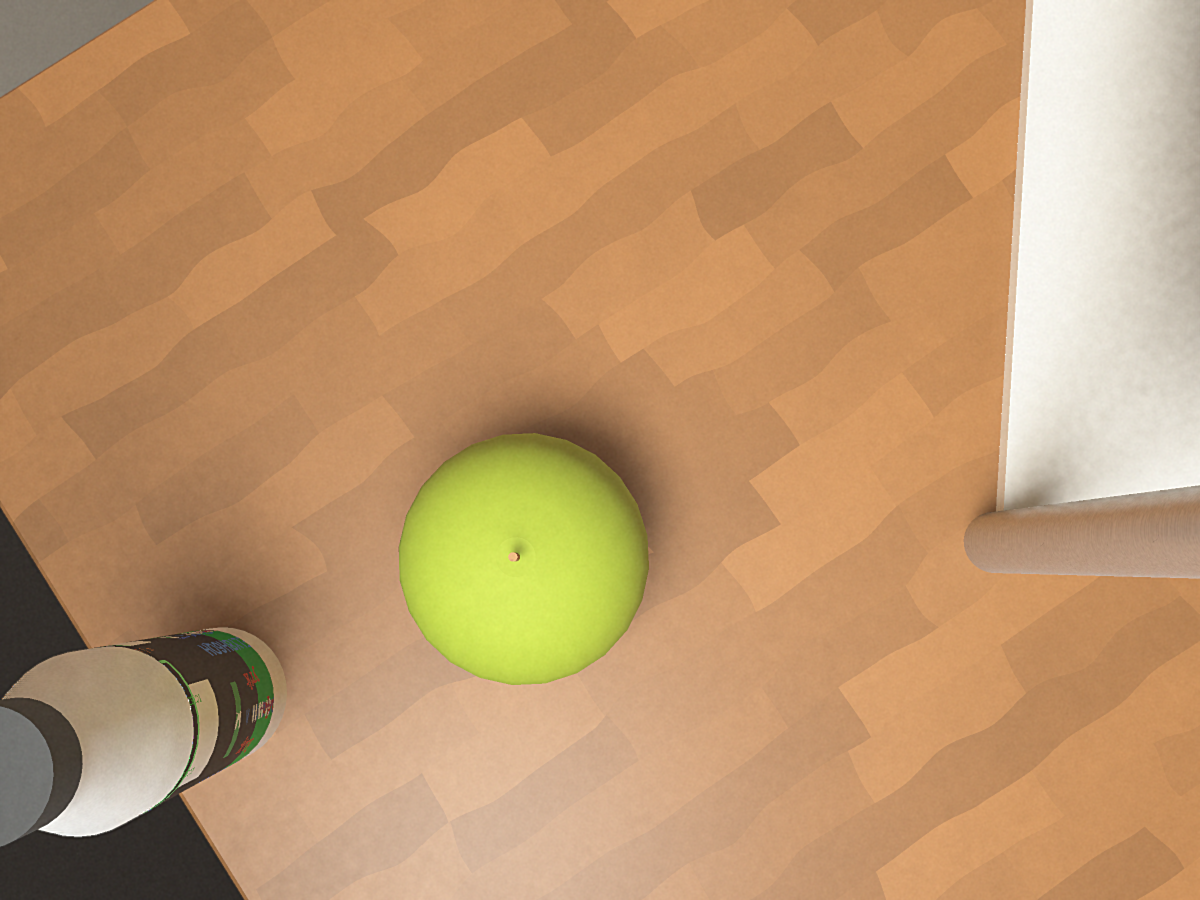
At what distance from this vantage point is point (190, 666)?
30.2cm

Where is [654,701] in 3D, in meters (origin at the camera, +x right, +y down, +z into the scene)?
(0.019, 0.086, 0.371)

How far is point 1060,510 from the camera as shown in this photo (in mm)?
304

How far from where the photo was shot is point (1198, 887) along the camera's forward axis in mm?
364

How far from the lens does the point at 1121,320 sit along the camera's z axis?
377mm

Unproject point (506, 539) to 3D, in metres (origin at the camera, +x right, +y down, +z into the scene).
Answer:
(-0.026, 0.025, 0.305)

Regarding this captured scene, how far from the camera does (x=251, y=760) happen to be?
1.210 ft

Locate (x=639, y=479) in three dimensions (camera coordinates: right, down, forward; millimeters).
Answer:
(14, 10, 379)

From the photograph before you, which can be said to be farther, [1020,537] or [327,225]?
[327,225]

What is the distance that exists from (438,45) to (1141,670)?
333 mm

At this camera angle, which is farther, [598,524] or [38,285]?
[38,285]

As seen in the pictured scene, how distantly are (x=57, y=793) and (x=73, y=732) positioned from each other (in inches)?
0.57

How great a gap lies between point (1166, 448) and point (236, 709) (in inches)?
12.48

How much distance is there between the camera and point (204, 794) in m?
0.368

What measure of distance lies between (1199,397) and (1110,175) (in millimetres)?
84

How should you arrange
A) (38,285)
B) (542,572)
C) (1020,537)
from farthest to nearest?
1. (38,285)
2. (1020,537)
3. (542,572)

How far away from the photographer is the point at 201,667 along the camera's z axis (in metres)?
0.308

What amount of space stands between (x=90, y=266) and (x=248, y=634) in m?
0.144

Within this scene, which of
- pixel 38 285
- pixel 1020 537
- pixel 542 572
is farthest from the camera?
pixel 38 285

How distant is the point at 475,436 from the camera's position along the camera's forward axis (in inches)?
14.97

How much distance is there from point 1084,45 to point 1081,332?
0.105m

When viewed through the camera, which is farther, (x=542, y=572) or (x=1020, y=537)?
(x=1020, y=537)

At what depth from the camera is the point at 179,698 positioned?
0.283 m
